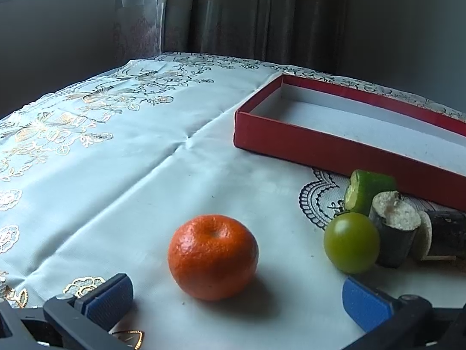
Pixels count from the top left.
Q1. From the camera's view, a person staring at the tangerine at pixel 212,256 hears 'look at the green round fruit at pixel 350,237'. Which way do they turn, left or right?
A1. right

Q2. If the arm on the image's left takes whichever of the two is further left, which does it take, the tangerine at pixel 212,256 or the green round fruit at pixel 350,237?
A2. the tangerine

